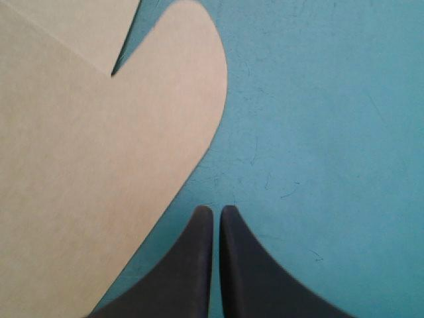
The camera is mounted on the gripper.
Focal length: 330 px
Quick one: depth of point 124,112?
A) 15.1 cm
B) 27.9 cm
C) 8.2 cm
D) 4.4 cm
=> B
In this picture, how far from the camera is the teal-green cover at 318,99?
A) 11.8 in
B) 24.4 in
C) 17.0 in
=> A
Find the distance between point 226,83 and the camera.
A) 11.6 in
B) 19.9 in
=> A
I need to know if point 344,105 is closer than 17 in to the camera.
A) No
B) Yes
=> B
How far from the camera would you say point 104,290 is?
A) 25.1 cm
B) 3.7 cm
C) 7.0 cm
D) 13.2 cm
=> A
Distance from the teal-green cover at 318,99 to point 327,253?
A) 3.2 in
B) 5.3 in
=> B
